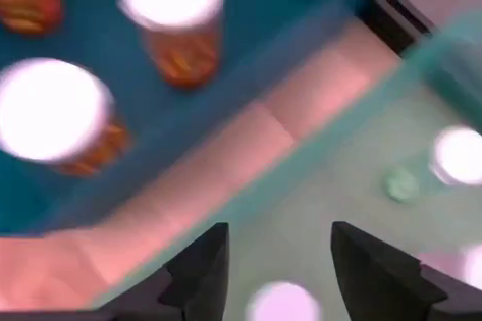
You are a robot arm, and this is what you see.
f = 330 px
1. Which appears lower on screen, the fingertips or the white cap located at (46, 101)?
In the picture, the fingertips appear lower than the white cap located at (46, 101).
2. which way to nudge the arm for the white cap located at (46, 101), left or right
I'm going with left.
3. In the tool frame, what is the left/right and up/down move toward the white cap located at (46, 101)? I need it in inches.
It's 3.7 in left and 1.6 in up in the gripper's frame.
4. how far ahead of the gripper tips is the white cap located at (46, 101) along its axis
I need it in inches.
1.5 in in the pointing direction.
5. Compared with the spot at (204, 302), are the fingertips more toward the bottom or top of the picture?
The fingertips are closer to the top edge than the spot at (204, 302).
